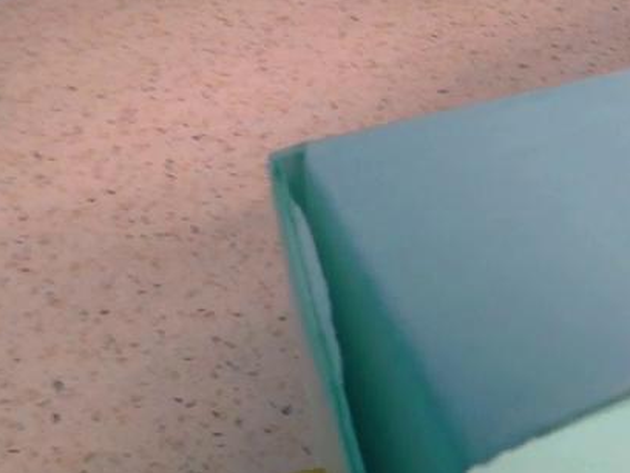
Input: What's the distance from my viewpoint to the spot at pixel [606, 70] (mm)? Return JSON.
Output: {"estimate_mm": 263}
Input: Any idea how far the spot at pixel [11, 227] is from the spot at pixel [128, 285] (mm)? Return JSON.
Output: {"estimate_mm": 65}
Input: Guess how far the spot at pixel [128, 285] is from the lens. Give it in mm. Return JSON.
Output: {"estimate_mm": 228}
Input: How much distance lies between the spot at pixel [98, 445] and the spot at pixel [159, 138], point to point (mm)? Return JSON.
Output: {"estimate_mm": 139}
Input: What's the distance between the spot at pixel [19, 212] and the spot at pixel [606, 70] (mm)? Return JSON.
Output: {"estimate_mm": 261}
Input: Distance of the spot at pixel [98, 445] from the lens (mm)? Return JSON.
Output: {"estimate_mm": 190}
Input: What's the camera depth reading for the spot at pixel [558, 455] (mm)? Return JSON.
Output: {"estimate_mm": 164}
